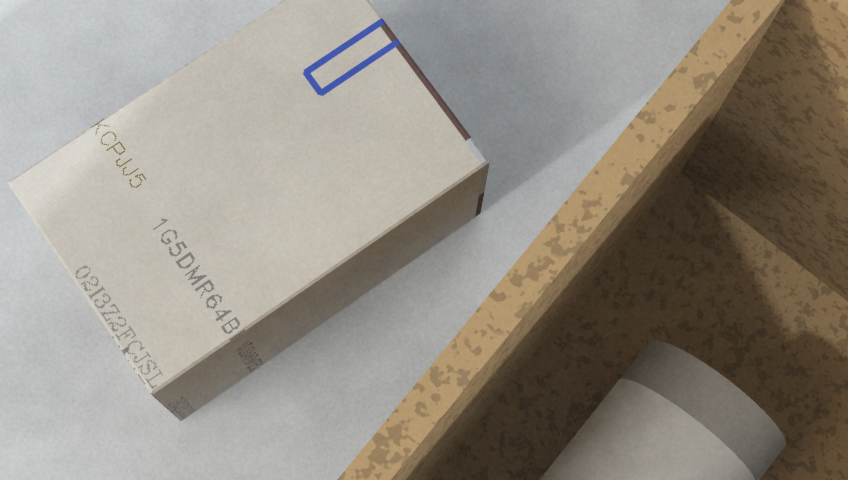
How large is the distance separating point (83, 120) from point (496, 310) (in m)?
0.23

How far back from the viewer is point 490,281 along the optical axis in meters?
0.54

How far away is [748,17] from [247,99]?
0.538 ft

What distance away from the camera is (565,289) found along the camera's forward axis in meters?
0.43

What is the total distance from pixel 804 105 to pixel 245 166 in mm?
158

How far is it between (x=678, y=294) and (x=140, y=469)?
7.05 inches

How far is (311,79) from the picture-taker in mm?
485

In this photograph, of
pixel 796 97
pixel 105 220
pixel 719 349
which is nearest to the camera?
pixel 796 97

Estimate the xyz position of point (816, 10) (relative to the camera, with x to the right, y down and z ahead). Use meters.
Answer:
(0.091, -0.053, 0.386)

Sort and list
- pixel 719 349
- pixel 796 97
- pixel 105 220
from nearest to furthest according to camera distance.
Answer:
pixel 796 97 < pixel 105 220 < pixel 719 349

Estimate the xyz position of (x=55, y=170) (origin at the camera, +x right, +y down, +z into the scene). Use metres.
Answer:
(-0.106, -0.020, 0.478)

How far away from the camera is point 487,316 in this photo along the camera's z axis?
0.36m

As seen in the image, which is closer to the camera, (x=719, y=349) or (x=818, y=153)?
(x=818, y=153)

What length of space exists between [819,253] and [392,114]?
0.14 metres

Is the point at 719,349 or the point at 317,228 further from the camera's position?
the point at 719,349

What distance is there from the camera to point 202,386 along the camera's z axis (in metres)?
0.50

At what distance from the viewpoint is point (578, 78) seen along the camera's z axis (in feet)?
1.81

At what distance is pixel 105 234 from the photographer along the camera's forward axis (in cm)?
47.4

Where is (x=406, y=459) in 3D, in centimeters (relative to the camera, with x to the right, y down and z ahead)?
(-0.4, 4.7, 35.4)

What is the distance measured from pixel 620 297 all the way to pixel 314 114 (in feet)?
0.40

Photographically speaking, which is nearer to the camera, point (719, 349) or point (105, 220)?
point (105, 220)

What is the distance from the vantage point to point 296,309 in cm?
48.8

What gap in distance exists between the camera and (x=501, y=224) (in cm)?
54.1
